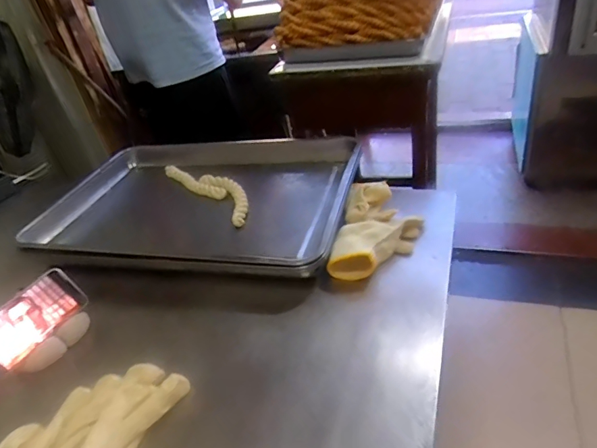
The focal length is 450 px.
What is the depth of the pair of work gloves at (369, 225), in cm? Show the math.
Edges: (362, 182), (362, 279)
Actual size ≈ 15.3 cm
Size in the image = 279 − 182 = 97 px
Depth = focal length × actual size ÷ size in the image = 450 × 15.3 ÷ 97 = 71.0 cm
